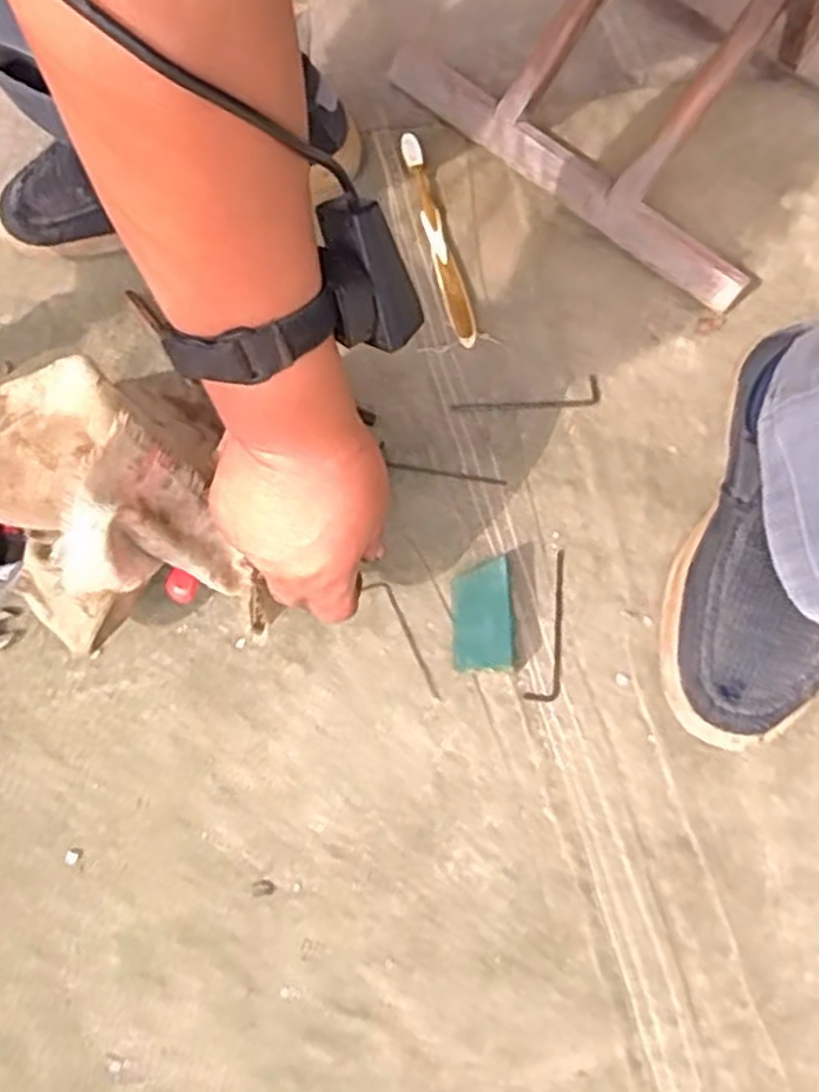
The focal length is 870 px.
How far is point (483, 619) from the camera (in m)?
0.510
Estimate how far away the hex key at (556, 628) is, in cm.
52.5
